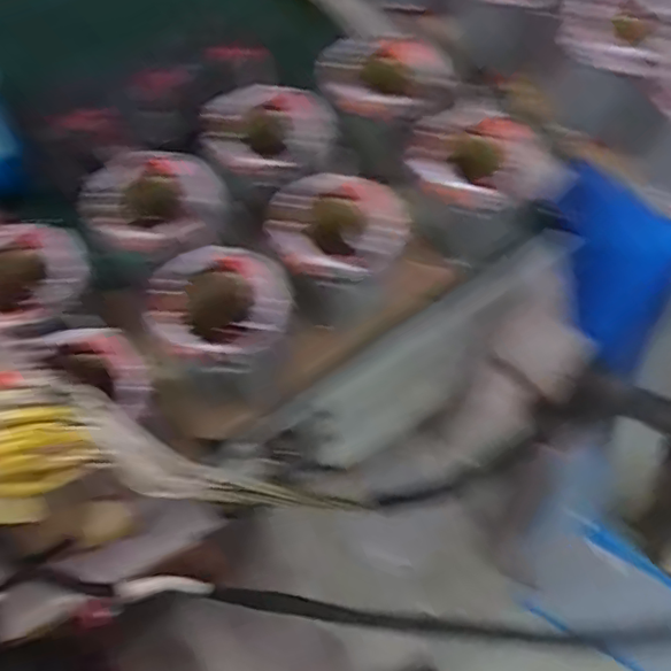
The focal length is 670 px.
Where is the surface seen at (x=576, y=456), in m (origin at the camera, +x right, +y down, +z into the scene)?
(0.484, 0.244, 1.356)

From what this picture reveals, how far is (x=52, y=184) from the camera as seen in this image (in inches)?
38.42

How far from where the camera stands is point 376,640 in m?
1.371

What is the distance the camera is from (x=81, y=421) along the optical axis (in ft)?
2.194

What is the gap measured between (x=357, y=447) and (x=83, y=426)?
0.841 m

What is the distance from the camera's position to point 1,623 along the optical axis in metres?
1.007

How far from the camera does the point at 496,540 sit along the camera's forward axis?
1.416 meters

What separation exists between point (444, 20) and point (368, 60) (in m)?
0.160

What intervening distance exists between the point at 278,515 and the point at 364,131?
0.821 meters

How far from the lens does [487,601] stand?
141.2 centimetres

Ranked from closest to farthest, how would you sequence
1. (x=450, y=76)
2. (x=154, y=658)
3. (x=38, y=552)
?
1. (x=38, y=552)
2. (x=450, y=76)
3. (x=154, y=658)

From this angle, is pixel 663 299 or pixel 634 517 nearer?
pixel 634 517

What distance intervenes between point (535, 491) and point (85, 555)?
0.863 m

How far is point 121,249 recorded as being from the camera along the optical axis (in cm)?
84.4

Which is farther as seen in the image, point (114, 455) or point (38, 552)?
point (38, 552)

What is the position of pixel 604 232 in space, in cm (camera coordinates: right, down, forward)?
(40.7, -15.5, 101.9)

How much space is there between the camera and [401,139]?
889mm

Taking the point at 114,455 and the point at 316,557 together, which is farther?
the point at 316,557

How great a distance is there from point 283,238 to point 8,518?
429 mm

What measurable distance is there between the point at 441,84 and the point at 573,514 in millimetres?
882

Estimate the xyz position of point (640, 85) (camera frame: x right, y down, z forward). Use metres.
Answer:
(0.391, -0.320, 0.863)

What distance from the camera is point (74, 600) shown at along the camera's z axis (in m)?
1.015

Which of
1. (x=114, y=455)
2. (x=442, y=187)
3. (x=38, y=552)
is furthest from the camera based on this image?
(x=442, y=187)
